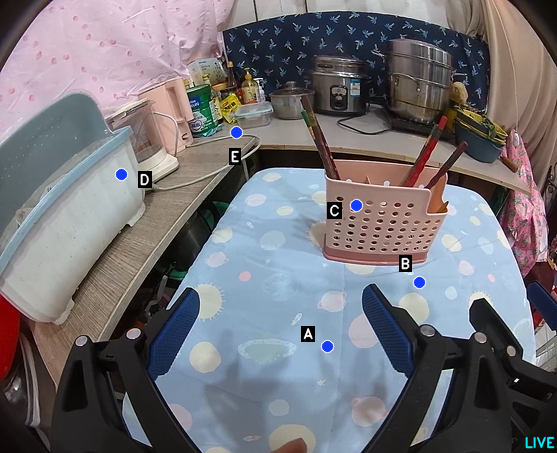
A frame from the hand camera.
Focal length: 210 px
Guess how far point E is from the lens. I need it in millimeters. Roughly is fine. 748 millimeters
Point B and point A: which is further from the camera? point B
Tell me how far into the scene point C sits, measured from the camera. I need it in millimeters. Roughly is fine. 261 millimeters
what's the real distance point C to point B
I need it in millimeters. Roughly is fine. 171 millimeters
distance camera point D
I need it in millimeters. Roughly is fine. 300 millimeters
